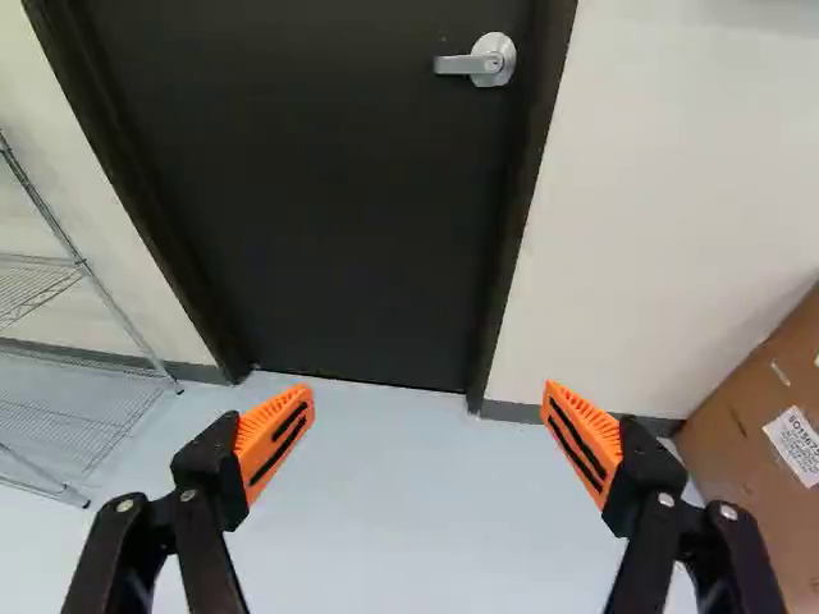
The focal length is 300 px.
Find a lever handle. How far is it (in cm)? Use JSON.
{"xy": [467, 63], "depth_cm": 54.1}
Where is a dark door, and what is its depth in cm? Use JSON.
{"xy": [320, 206], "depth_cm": 77.3}
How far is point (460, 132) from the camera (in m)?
0.63
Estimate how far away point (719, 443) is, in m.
0.85
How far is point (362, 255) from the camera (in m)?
0.84
